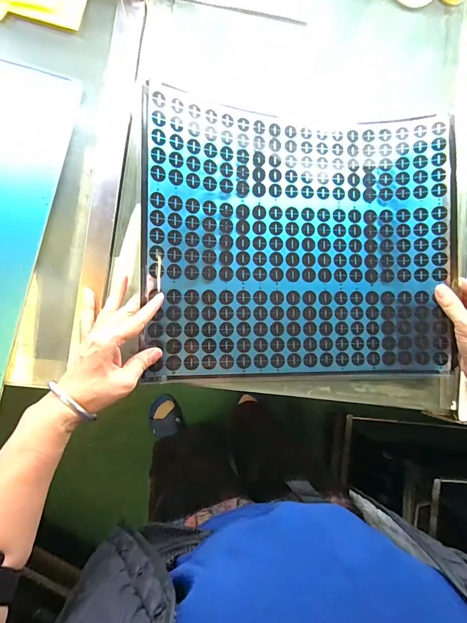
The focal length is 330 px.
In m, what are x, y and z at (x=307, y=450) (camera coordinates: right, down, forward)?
(0.241, 0.449, 1.079)

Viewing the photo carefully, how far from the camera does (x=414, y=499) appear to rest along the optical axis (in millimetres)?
709

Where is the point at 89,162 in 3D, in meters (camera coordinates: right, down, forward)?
(-0.174, -0.181, 0.405)

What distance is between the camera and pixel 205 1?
0.440m

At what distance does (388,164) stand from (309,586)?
0.468 meters

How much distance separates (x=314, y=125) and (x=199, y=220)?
8.20 inches

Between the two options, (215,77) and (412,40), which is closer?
(215,77)

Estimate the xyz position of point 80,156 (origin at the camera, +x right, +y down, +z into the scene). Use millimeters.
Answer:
(-185, -188, 404)

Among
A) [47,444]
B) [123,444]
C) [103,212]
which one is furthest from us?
[123,444]

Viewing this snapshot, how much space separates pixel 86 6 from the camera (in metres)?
0.414

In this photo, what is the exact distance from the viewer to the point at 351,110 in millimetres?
453

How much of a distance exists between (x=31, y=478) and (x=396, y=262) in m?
0.466

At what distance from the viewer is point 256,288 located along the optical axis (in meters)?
0.419

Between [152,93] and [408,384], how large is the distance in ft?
1.541

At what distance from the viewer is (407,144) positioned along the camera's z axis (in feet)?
1.449

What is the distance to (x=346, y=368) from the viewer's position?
16.99 inches

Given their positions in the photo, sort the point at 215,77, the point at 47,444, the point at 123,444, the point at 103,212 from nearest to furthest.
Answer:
the point at 47,444 → the point at 103,212 → the point at 215,77 → the point at 123,444

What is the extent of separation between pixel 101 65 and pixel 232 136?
184mm

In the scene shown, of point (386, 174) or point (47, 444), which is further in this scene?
point (386, 174)

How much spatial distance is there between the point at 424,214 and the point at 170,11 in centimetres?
42.4

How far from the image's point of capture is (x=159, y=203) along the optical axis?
1.242 ft

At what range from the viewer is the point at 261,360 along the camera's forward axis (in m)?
0.415

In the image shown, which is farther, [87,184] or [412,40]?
[412,40]
